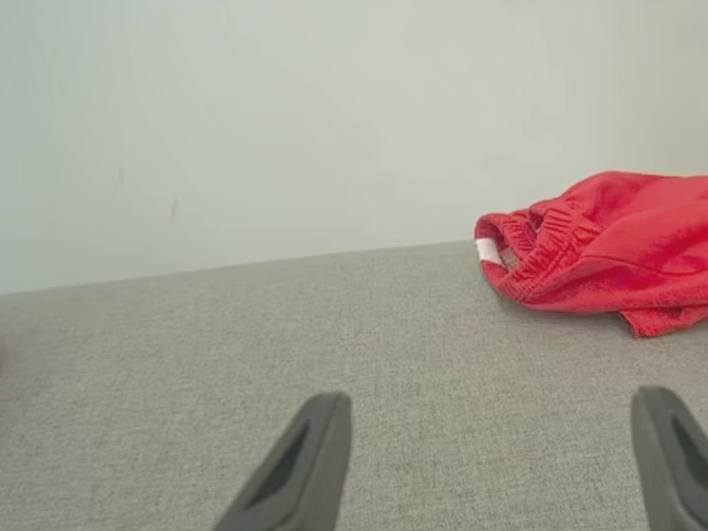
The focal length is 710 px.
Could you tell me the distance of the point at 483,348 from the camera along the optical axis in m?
0.34

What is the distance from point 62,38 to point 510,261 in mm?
419

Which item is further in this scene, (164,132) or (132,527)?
(164,132)

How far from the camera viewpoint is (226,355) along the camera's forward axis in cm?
36.9

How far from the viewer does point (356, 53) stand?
636 mm

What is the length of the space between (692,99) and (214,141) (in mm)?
427

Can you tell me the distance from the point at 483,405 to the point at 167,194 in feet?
1.49

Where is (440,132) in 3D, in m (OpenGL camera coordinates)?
(0.079, 0.117, -0.652)

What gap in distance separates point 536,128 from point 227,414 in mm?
437

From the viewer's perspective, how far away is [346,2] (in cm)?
62.4

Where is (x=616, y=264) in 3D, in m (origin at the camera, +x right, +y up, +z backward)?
(0.128, 0.003, -0.334)

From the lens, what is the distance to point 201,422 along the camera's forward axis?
0.32 meters

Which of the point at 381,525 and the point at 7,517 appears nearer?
the point at 381,525

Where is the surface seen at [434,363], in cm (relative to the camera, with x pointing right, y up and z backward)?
(3.8, -4.6, -33.3)

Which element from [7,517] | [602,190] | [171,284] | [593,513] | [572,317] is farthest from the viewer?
[171,284]

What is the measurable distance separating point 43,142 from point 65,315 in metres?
0.26

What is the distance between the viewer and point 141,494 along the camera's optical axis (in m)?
0.28

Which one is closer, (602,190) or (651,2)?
(602,190)

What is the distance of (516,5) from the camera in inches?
24.24

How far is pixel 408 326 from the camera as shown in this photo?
374 mm

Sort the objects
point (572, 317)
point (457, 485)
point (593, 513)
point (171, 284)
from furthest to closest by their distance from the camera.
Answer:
point (171, 284) > point (572, 317) > point (457, 485) > point (593, 513)

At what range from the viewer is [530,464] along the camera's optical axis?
0.847ft

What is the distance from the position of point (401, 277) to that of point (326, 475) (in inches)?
13.73
